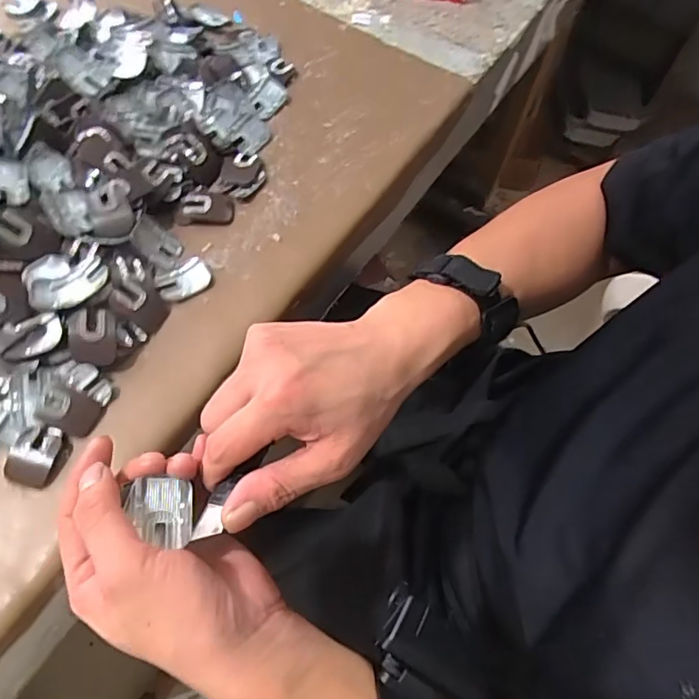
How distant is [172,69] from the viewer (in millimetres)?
491

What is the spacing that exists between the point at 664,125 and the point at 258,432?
162.0cm

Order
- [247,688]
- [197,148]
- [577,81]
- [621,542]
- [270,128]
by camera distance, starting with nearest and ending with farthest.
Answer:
[247,688] → [621,542] → [197,148] → [270,128] → [577,81]

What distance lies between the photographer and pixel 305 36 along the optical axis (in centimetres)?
57.2

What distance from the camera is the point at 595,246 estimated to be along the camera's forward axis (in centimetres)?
37.5

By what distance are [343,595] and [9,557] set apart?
10.51 inches

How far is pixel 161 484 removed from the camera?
27.0 centimetres

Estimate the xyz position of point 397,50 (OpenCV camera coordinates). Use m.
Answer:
(0.048, -0.299, 0.562)

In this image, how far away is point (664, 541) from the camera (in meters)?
0.234

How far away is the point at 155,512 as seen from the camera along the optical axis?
0.264 m

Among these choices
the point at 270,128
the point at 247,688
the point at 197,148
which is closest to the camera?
the point at 247,688

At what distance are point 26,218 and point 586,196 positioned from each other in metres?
0.390

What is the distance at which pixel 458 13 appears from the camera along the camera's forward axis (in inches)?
23.68

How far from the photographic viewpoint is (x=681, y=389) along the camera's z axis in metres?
0.265

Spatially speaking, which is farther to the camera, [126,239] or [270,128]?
[270,128]

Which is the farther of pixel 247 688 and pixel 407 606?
pixel 407 606

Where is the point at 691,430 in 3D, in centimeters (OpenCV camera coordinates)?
(15.9, 3.8, 24.8)

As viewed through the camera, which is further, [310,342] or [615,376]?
[615,376]

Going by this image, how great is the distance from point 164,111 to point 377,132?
0.188 metres

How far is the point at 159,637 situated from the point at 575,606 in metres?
0.213

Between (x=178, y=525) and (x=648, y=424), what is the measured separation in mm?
246

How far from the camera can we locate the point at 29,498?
0.343 metres

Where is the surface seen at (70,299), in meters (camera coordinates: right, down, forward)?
(-0.194, -0.034, 0.374)
